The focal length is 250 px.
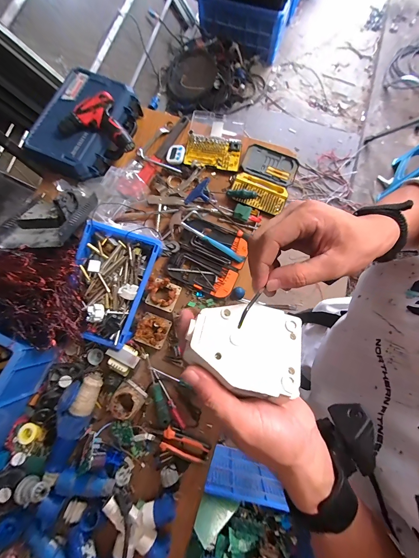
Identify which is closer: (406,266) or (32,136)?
(406,266)

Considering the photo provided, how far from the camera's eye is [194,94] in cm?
173.9

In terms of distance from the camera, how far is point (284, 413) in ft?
0.665

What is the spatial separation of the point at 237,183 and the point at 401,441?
0.758 metres

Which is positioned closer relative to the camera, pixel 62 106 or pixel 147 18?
pixel 62 106

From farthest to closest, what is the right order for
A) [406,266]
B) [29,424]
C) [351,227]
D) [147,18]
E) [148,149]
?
[147,18]
[148,149]
[29,424]
[406,266]
[351,227]

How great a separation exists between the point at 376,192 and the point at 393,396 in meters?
1.827

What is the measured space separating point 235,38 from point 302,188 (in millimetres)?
1260

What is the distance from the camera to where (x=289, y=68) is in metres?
1.921

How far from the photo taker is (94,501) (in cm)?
70.8

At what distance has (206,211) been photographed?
2.718 feet

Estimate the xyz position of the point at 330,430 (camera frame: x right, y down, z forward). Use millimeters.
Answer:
(114, 140, 249)

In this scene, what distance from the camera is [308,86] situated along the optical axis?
1.900m

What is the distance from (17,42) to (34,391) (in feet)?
4.889

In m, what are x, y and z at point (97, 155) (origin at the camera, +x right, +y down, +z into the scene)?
(-0.353, -0.399, 0.786)

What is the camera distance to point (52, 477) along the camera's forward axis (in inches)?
27.35

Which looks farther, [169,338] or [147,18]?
[147,18]

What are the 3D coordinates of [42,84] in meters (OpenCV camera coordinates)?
(-0.874, -1.032, 1.283)

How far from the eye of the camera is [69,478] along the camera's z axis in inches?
27.78

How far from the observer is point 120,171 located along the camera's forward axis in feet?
2.675

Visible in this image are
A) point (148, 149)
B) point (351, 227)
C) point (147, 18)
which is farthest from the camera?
point (147, 18)

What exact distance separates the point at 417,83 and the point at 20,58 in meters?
2.704

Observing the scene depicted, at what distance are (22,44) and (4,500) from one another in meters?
1.713
